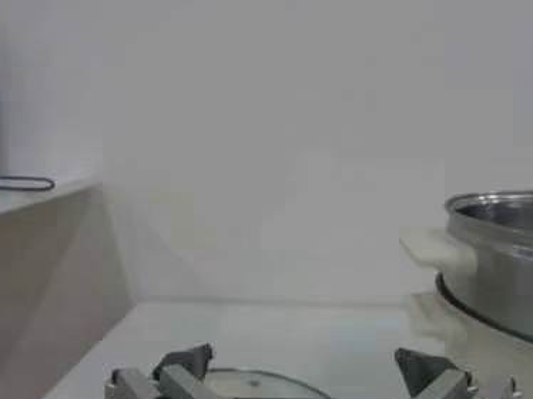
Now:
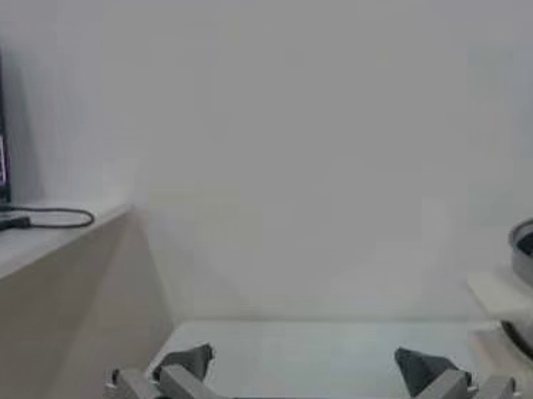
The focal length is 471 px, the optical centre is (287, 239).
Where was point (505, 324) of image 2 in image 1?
[438, 280]
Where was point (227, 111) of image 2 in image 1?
[193, 94]
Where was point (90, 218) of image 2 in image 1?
[52, 184]
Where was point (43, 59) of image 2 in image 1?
[14, 34]
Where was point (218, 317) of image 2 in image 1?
[177, 297]
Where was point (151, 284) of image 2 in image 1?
[112, 262]
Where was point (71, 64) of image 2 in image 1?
[42, 41]
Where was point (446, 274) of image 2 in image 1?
[400, 261]
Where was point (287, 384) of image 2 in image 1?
[238, 355]
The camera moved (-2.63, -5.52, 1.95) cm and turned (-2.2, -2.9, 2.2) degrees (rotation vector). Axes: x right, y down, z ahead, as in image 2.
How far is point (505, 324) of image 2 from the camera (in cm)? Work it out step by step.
Match in image 1: (438, 280)
Lens distortion: small
With the camera's turn undone = (438, 280) rotated by (2.2, 2.9, -2.2) degrees = (465, 256)
Parallax in y = 256 − 324 = -68 px
Pixels from centre = 256 − 239 = 17 px
Depth = (focal length × move down − pixels from centre × move ahead) ÷ parallax = (471 × (-5.52) − 17 × 1.95) ÷ (-68) = (-2599.92 − 33.15) ÷ (-68) = -2633.07 ÷ (-68) = 38.7 cm
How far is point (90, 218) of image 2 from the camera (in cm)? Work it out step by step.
Match in image 1: (52, 184)
Lens distortion: small
With the camera's turn undone = (52, 184) rotated by (2.2, 2.9, -2.2) degrees = (78, 176)
Parallax in y = 176 − 218 = -42 px
Pixels from centre = 176 − 239 = -63 px
Depth = (focal length × move down − pixels from centre × move ahead) ÷ parallax = (471 × (-5.52) − (-63) × 1.95) ÷ (-42) = (-2599.92 − (-122.85)) ÷ (-42) = -2477.07 ÷ (-42) = 59.0 cm
